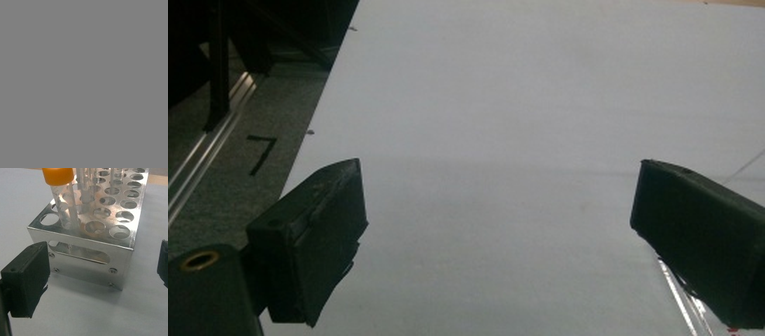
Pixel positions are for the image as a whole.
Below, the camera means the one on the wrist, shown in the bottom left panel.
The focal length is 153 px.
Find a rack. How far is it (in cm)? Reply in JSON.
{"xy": [91, 234], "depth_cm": 13.5}
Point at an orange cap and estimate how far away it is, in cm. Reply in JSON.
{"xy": [57, 175], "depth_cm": 10.2}
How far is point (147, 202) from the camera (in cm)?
30.4
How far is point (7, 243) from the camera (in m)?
0.235
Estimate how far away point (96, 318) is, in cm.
15.7
